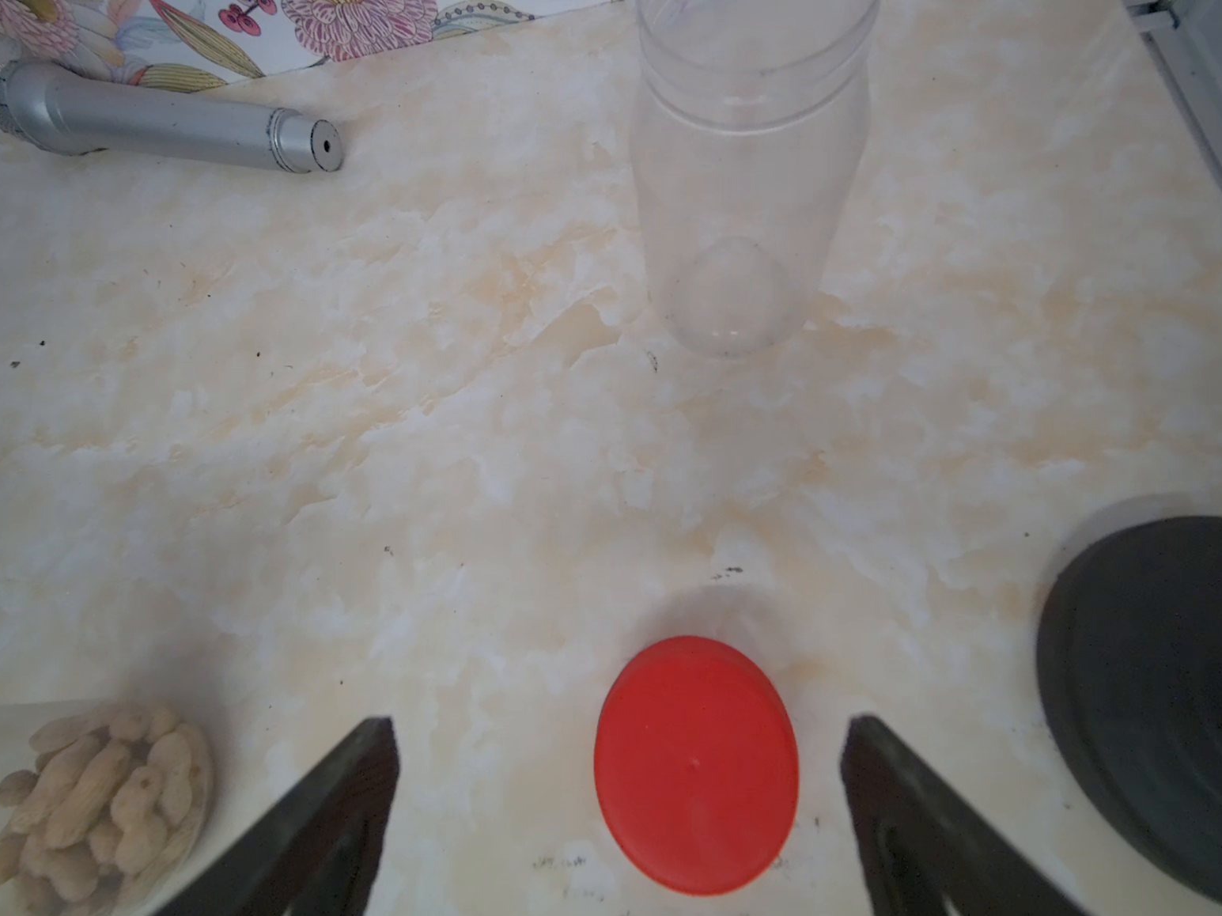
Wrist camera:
Please tell me whether the red lid seen at <696, 756> or the silver microphone is farther from the camera.
the silver microphone

